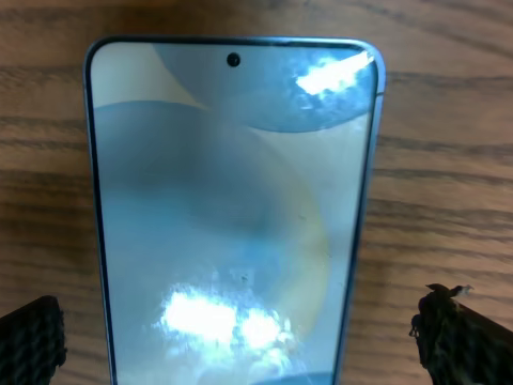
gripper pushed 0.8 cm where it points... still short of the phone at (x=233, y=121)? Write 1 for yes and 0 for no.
1

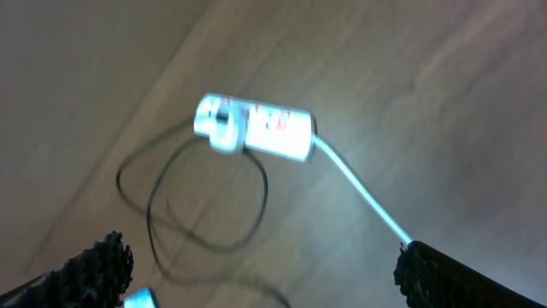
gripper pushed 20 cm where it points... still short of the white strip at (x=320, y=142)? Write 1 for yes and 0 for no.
1

